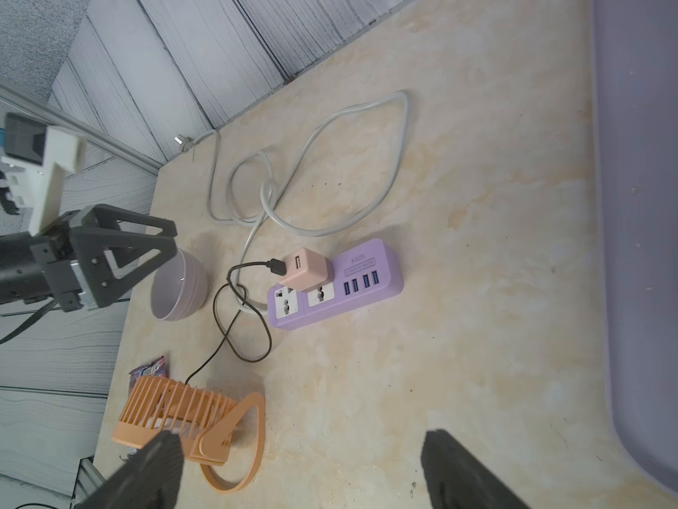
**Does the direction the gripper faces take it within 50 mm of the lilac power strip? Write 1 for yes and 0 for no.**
0

